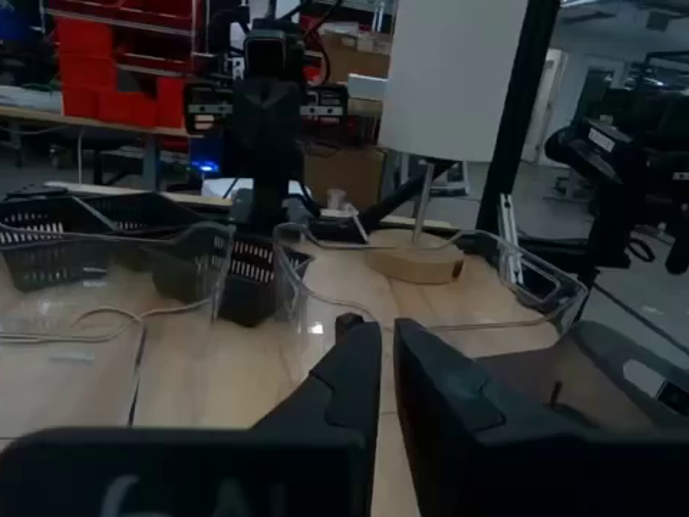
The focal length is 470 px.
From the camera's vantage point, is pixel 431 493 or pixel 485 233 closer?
pixel 431 493

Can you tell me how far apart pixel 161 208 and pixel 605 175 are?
2.254 ft

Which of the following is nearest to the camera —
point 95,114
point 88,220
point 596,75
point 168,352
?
point 168,352

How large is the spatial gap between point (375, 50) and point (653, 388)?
2483 millimetres

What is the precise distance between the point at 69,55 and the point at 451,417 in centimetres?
252.1

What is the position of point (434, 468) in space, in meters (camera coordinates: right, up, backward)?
(0.015, -0.035, -0.076)

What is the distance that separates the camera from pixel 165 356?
402mm

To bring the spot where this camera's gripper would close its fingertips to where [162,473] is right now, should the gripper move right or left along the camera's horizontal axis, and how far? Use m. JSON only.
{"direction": "left", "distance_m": 0.025}

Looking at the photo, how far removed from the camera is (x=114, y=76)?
2132 millimetres

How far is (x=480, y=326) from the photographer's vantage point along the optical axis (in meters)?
0.53

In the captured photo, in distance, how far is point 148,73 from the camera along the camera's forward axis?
222.4 centimetres

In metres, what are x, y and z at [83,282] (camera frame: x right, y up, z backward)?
(-0.286, -0.026, -0.511)

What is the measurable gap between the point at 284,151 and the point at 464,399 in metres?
0.48

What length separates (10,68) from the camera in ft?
11.18

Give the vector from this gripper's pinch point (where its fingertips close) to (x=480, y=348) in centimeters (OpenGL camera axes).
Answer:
(13.5, -7.7, -39.0)

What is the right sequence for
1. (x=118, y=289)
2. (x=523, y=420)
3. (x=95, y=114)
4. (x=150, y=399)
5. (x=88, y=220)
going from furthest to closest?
(x=95, y=114)
(x=88, y=220)
(x=118, y=289)
(x=150, y=399)
(x=523, y=420)

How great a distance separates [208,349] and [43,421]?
0.14 meters

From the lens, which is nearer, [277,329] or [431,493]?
[431,493]

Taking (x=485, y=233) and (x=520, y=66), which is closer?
(x=520, y=66)

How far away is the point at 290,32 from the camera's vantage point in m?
0.51

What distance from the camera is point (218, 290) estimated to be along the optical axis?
0.50m

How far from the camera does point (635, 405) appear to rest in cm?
36.3

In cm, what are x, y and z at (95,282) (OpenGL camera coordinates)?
(-27.6, -2.6, -51.6)

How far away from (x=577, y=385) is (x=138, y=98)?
87.39 inches

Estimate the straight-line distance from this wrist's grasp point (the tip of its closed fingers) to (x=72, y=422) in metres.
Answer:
0.30

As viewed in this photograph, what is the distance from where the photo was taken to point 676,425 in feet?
1.10

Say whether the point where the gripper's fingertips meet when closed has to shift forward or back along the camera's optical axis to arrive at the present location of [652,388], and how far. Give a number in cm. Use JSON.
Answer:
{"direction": "forward", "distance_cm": 24.7}
